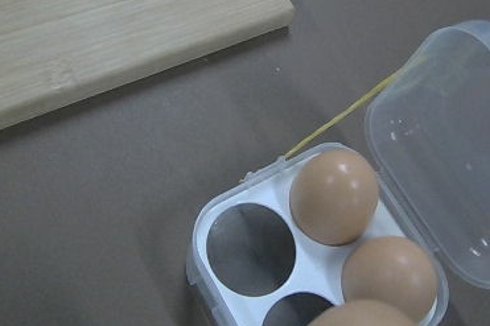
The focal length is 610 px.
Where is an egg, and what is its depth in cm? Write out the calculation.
Position in the image: (334, 188)
Opposite edges: (308, 236), (361, 157)
Apparent size = sqrt((361 - 308)**2 + (236 - 157)**2) = 95 px
Physical size ~ 4.4 cm
Distance from the camera = focal length * physical size / apparent size = 610 * 4.4 / 95 = 28.3 cm
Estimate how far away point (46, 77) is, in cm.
30.6
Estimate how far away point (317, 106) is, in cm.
36.9
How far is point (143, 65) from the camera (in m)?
0.33
